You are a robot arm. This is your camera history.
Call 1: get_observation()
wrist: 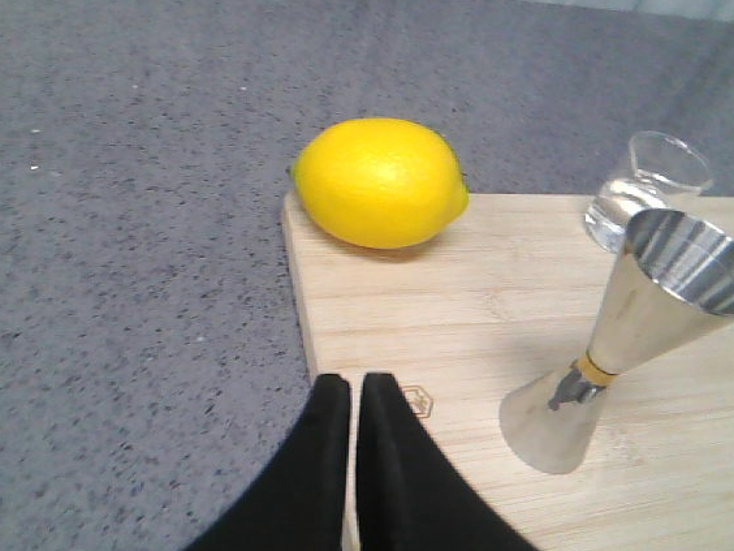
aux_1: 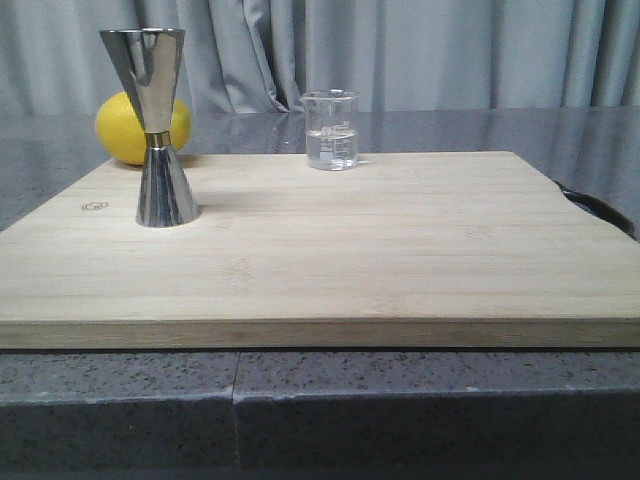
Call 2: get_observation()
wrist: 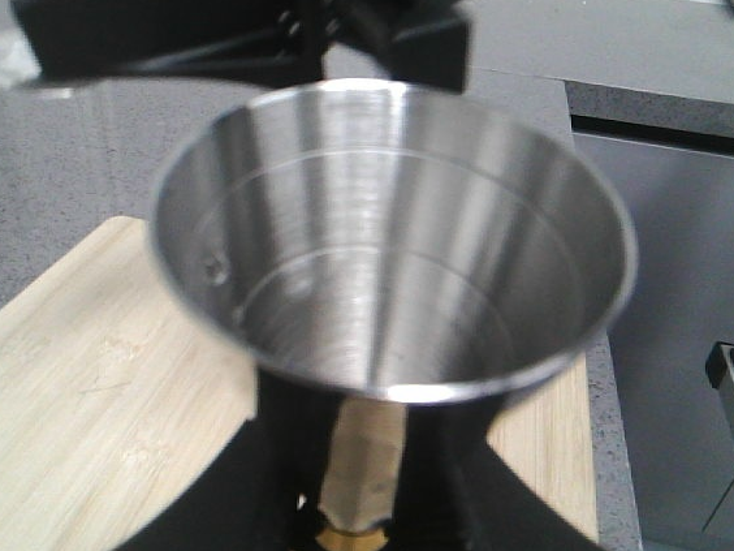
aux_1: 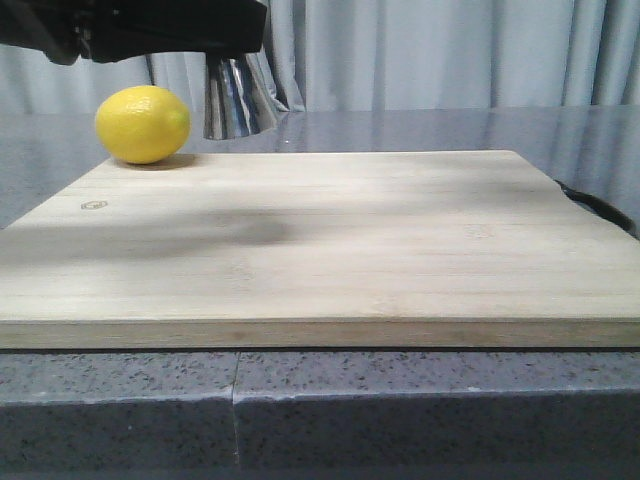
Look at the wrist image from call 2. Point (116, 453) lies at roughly 10.0 inches from the camera.
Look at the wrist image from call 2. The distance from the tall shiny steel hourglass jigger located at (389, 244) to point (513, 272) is 0.9 inches.
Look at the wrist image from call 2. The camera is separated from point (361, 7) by 6.0 inches.
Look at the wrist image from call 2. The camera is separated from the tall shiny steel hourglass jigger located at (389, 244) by 4.7 inches.
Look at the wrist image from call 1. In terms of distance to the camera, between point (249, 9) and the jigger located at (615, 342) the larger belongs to point (249, 9).
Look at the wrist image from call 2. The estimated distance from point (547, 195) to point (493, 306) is 1.0 inches.
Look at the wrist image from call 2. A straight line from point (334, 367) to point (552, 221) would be 2.1 inches long.
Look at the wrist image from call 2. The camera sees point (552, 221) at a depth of 3.9 inches.
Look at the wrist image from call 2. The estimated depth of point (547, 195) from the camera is 3.9 inches.
